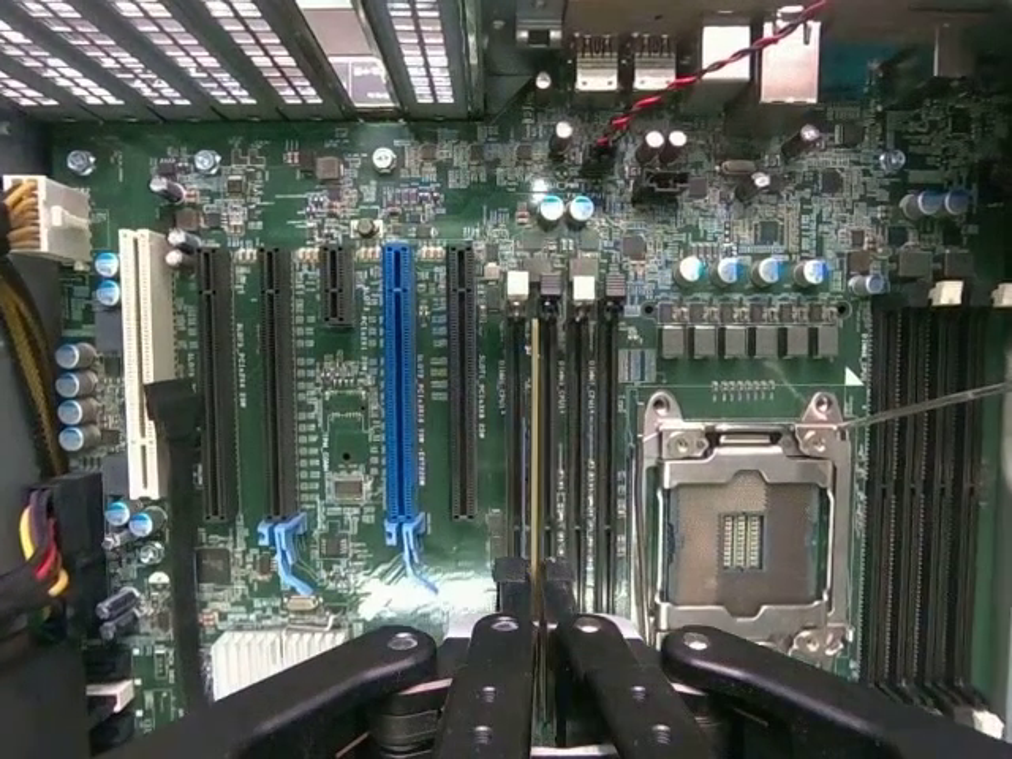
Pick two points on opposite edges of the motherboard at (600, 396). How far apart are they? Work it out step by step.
True span ~ 31.2 cm
Endpoints: (98, 429), (999, 370)
Span in pixels = sqrt((999 - 98)**2 + (429 - 370)**2) = 903 px
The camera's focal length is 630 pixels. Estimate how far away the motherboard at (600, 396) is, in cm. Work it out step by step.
Distance from the camera = focal length * true span / span in pixels = 630 * 31.2 / 903 = 21.8 cm
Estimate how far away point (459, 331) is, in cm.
20.2
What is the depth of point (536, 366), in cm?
20.6
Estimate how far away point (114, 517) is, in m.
0.205
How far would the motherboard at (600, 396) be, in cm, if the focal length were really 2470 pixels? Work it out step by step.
Distance from the camera = focal length * true span / span in pixels = 2470 * 31.2 / 903 = 85.3 cm
